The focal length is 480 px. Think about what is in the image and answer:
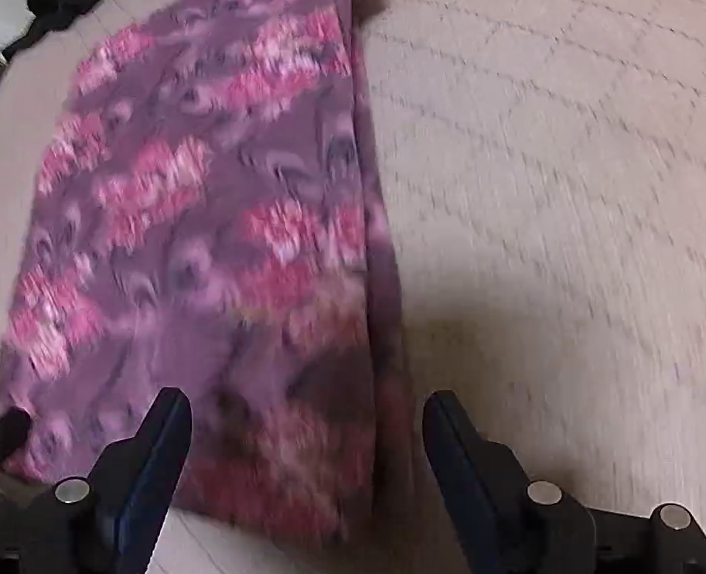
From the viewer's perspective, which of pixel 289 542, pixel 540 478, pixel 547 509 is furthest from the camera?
pixel 289 542

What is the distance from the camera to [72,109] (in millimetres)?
242

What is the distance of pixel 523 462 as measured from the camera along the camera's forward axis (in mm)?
123

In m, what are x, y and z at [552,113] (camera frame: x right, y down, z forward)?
(0.077, -0.065, 0.161)

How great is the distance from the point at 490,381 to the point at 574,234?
0.05 m

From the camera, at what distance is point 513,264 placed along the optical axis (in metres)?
0.15

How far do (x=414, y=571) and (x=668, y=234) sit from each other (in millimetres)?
130

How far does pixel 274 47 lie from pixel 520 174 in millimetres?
123

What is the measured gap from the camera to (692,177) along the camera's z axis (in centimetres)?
12.6

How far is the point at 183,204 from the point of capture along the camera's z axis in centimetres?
17.6

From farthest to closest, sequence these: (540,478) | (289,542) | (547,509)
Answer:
(289,542) > (540,478) > (547,509)

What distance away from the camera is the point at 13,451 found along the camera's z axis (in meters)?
0.16

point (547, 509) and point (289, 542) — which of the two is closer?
point (547, 509)

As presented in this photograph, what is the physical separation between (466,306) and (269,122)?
0.10 m

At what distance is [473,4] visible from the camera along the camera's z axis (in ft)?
0.67

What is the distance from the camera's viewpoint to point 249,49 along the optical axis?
201 mm

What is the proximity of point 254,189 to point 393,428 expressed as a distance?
0.310ft

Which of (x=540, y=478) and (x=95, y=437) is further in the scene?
(x=95, y=437)

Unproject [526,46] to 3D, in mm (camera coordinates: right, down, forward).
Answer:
(79, -104, 179)

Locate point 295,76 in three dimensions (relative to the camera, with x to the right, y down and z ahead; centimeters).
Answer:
(-2.3, -8.7, 18.2)

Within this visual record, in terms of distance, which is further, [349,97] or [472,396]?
[349,97]

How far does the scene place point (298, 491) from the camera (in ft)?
0.43

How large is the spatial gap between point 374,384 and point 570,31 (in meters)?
0.17
